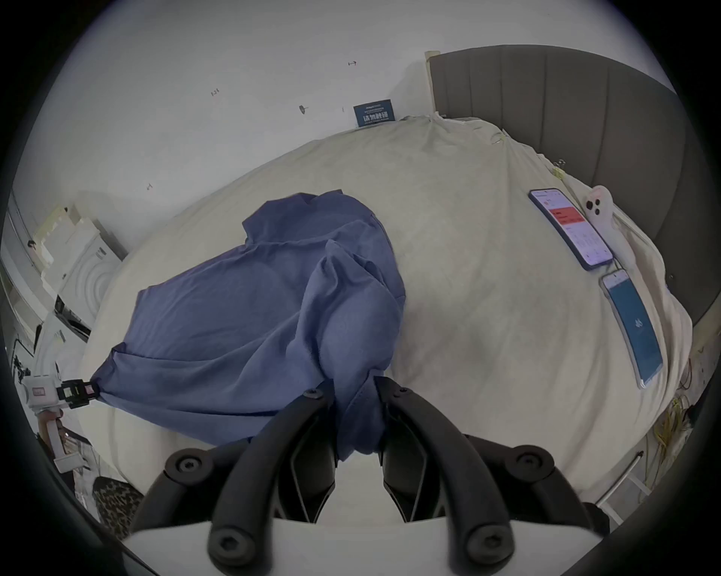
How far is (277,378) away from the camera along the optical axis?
0.178 m

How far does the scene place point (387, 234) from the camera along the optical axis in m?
0.279

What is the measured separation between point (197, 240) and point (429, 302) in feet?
1.967

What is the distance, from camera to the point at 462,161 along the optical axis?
0.359 metres

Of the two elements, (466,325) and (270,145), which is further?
(270,145)

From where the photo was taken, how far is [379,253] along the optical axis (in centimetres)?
24.5

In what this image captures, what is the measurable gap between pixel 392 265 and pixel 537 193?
11.83 inches

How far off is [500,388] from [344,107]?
1107 millimetres

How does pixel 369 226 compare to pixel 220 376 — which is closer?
pixel 220 376

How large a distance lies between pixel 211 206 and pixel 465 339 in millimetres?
859

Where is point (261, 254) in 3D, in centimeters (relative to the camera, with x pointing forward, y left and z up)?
(29.0, 14.7, 5.0)

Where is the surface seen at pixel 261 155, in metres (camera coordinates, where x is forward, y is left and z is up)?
(0.835, 0.481, 0.647)

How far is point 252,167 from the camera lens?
0.862 m

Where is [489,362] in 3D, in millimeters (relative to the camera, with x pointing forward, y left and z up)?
(165, -117, -68)

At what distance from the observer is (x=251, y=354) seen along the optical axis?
0.202m

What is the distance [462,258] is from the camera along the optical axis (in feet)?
0.767

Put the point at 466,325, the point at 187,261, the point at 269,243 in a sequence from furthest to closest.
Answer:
1. the point at 187,261
2. the point at 269,243
3. the point at 466,325

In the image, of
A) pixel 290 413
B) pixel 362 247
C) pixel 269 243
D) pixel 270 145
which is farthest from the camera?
pixel 270 145

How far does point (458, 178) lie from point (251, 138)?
3.158ft

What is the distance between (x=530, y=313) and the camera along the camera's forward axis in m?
0.176

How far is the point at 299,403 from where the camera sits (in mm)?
80

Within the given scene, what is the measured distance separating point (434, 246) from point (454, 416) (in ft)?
0.632

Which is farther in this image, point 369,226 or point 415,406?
point 369,226
